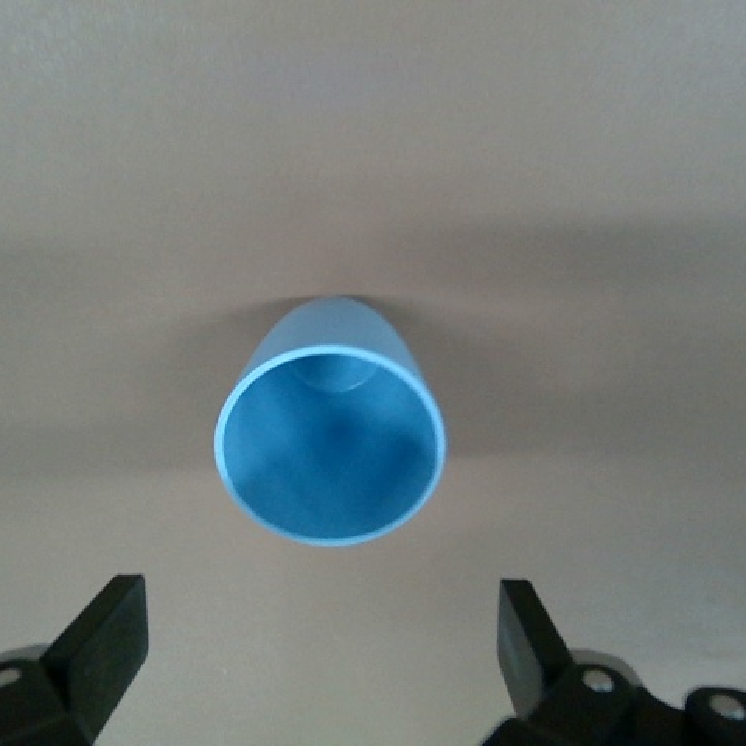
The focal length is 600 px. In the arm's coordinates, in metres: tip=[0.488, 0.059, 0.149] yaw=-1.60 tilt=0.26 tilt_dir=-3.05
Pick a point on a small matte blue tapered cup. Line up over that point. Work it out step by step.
Small matte blue tapered cup: pixel (330, 435)
Where the gripper would land: (333, 386)
Error right in the picture ≈ -0.001 m
Error up in the picture ≈ -0.010 m
Picture right, in the arm's axes = (cos(yaw), sin(yaw)) = (cos(-1.60), sin(-1.60)) = (-0.029, -1.000)
Picture up, in the arm's axes = (-sin(yaw), cos(yaw)) = (1.000, -0.029)
Move = error right × picture right + error up × picture up = -0.001 × (-0.029, -1.000) + (-0.010) × (1.000, -0.029) = (-0.010, 0.001) m
New position = tip + move = (0.488, 0.059) + (-0.010, 0.001) = (0.478, 0.060) m
Distance to move = √((-0.010)² + 0.001²) = 0.010 m
Lined up already (within 0.02 m)? 0.010 < 0.02, so yes
